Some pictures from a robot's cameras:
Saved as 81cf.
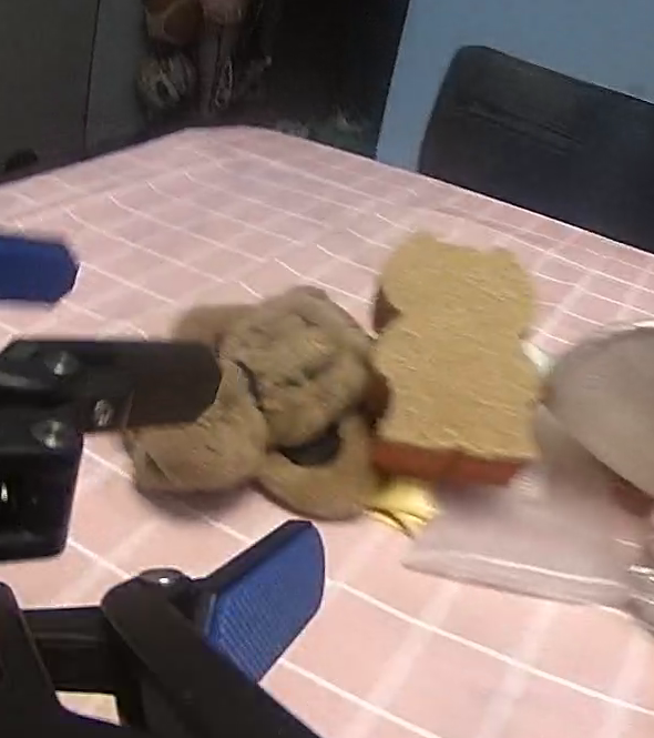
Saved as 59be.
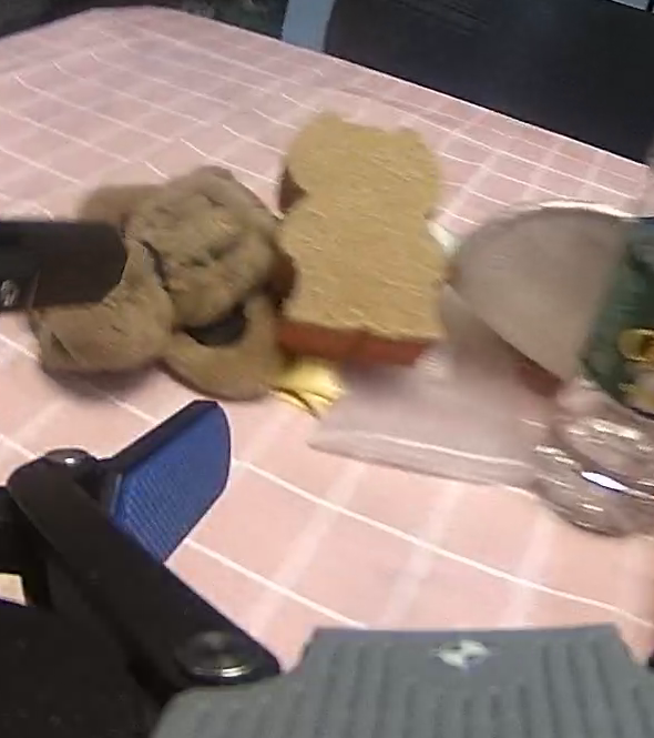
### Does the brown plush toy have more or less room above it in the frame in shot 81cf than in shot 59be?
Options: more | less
more

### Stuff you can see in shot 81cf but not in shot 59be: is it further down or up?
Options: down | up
up

